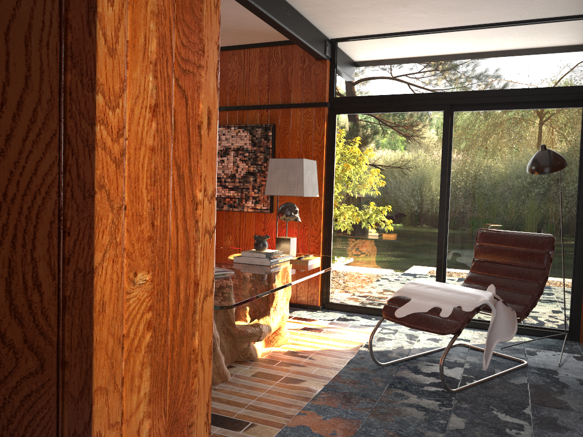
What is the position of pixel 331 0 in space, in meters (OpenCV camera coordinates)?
(0.30, -1.65, 3.81)

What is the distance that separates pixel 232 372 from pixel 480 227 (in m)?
2.52

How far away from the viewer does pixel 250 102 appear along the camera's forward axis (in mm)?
5050

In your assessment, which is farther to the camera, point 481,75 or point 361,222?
point 361,222

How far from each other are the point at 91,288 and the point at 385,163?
4089mm

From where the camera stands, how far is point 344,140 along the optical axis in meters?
4.76

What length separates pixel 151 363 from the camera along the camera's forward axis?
2.85 feet

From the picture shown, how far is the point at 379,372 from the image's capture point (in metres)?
3.20

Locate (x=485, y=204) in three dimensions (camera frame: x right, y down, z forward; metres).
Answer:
(1.66, -0.12, 4.33)

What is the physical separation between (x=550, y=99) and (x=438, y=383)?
250cm

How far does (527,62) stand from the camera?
4120mm

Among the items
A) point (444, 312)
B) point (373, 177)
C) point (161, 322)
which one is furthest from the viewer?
point (373, 177)

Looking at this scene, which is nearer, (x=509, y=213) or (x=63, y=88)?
(x=63, y=88)

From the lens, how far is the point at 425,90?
4.45m

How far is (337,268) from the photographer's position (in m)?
4.83

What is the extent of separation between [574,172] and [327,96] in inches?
86.5

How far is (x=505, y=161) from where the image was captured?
4253 mm

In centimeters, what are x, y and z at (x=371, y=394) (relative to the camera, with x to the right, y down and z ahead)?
(45, 99, 284)

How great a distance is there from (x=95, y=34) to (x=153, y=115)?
16 cm

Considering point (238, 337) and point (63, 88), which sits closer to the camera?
point (63, 88)

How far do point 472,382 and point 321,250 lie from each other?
2052 mm

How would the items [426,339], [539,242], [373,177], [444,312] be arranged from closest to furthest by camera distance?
[444,312], [539,242], [426,339], [373,177]

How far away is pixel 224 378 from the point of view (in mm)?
2921
